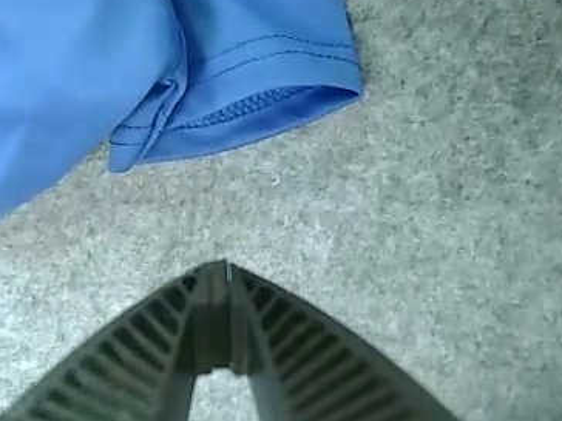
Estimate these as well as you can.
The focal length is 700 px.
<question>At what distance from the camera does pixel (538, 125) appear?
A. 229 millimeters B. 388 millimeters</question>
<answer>A</answer>
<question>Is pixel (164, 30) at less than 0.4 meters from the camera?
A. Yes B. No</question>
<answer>A</answer>
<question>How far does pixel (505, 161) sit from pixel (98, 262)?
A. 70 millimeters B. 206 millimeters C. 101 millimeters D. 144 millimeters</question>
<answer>D</answer>
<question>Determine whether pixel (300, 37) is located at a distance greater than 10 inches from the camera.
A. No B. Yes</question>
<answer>A</answer>
